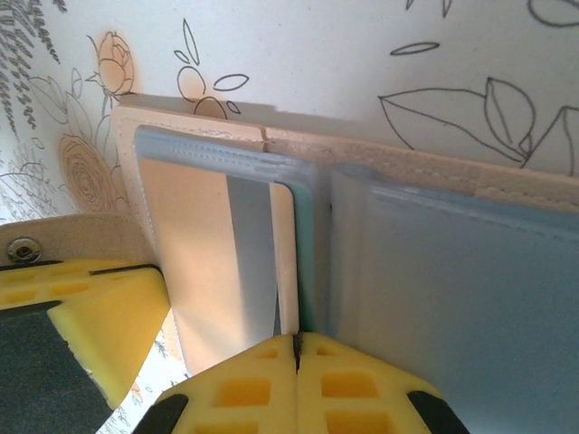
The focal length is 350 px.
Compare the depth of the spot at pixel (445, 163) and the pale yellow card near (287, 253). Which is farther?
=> The pale yellow card near (287, 253) is further.
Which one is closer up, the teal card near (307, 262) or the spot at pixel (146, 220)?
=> That's the teal card near (307, 262).
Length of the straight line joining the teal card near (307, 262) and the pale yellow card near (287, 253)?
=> It comes to 0.5 cm.
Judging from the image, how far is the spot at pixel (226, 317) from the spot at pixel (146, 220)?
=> My estimate is 4.5 cm.
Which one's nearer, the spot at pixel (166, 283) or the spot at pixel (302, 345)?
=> The spot at pixel (302, 345), I think.
